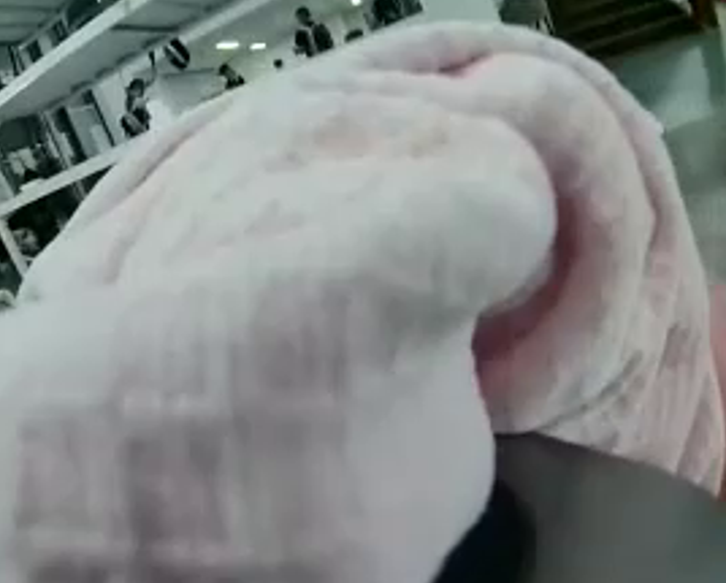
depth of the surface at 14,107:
1.19m
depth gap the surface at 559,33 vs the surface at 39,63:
1.96m
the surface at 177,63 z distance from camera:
1.47m
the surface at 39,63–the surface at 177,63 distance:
0.64m
